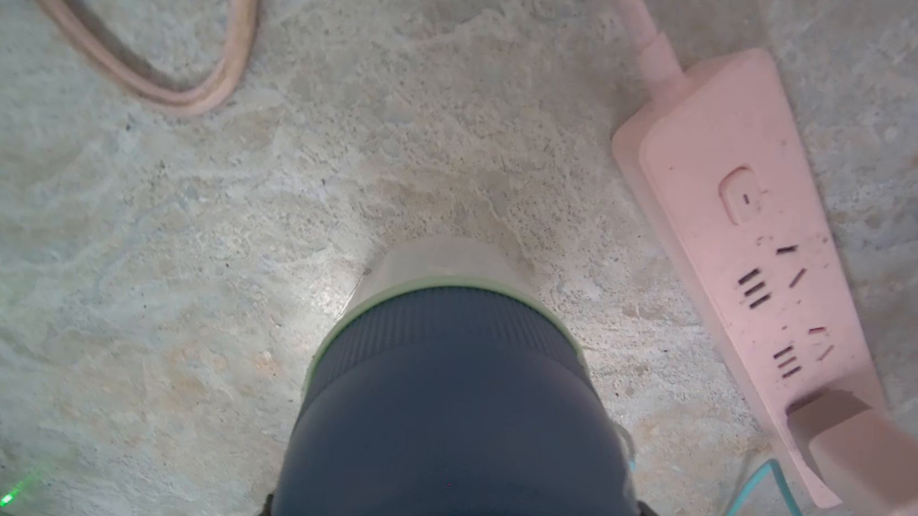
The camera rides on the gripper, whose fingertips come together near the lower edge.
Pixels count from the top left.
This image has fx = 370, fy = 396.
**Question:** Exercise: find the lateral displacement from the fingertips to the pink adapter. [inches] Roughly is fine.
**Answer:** Right: 3 inches

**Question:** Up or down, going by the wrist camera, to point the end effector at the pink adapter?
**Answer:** Up

